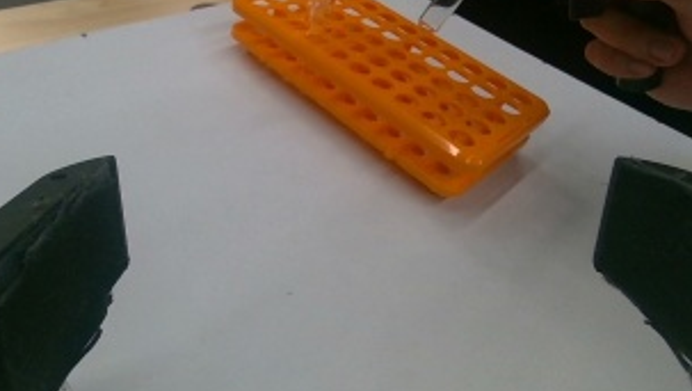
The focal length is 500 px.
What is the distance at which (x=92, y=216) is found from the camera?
0.08 metres

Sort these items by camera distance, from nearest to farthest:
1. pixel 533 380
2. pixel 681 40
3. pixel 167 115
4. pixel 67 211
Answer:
pixel 67 211 → pixel 533 380 → pixel 681 40 → pixel 167 115

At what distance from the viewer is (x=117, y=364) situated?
21.5 centimetres

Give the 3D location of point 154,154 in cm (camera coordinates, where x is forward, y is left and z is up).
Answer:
(30.9, 12.4, 2.7)

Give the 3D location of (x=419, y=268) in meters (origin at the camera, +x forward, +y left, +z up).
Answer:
(0.300, -0.042, -0.043)

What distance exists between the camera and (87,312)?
7.6 cm

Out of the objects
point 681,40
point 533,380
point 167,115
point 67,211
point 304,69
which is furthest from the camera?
point 304,69

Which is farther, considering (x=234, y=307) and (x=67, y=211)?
(x=234, y=307)

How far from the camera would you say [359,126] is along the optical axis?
0.35 m

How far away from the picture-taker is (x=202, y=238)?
10.79 inches

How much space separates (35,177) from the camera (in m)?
0.27

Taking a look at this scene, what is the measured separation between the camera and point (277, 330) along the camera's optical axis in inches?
9.75

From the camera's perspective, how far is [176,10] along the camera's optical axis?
0.48 meters

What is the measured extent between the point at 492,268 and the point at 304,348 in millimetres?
133

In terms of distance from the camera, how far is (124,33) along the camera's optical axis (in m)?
0.40

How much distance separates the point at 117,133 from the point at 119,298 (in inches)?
4.98

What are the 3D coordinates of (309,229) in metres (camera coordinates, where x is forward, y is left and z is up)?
(0.299, 0.023, -0.020)

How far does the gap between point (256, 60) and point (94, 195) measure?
36.3 centimetres

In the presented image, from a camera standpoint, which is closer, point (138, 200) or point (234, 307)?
point (234, 307)

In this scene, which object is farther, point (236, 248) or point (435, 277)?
point (435, 277)

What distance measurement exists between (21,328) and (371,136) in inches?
11.87

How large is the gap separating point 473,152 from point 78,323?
273mm

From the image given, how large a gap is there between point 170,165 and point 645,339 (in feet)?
0.99
